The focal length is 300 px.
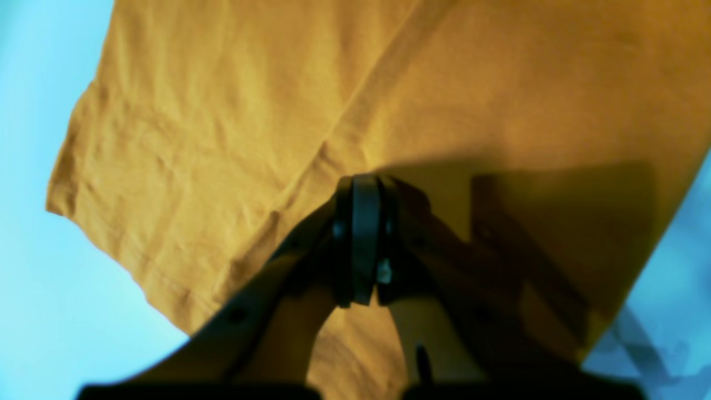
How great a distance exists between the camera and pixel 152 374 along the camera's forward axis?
49 millimetres

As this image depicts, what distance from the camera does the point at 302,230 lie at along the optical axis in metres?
0.088

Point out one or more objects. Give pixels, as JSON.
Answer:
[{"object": "fabric", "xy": [222, 138]}]

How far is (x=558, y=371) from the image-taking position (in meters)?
0.049

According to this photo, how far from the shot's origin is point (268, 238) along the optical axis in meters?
0.150

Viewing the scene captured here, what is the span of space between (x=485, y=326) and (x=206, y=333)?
5.3cm

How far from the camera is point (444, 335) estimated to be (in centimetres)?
6.4

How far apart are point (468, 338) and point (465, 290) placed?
0.47 inches

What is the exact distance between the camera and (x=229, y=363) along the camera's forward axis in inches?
2.01

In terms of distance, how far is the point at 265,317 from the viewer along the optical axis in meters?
0.060

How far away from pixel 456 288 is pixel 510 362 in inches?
0.70

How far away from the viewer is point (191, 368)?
50mm

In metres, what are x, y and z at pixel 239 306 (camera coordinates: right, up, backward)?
(-0.026, -0.022, -0.063)

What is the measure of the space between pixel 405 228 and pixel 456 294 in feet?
0.084

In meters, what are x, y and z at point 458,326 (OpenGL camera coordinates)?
(0.019, -0.024, -0.058)
